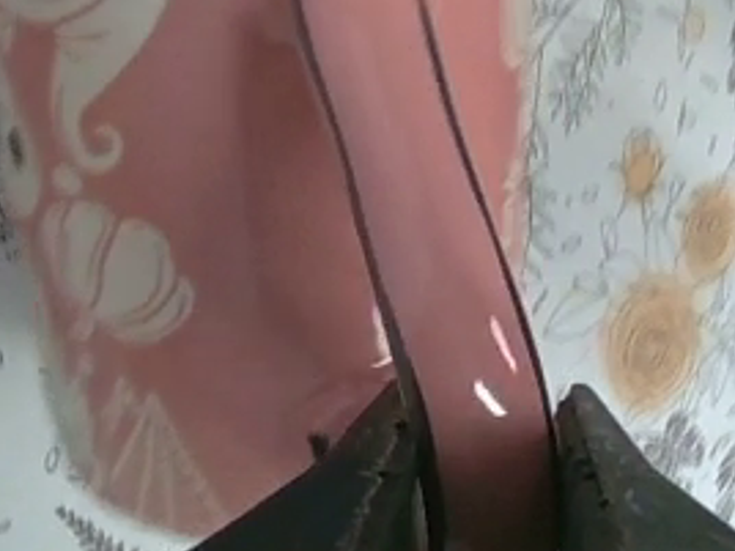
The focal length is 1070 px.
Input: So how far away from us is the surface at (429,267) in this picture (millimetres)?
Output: 116
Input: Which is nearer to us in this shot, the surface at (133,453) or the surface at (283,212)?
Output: surface at (283,212)
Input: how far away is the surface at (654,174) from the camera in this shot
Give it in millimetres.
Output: 313
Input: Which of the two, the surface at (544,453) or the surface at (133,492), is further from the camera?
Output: surface at (133,492)
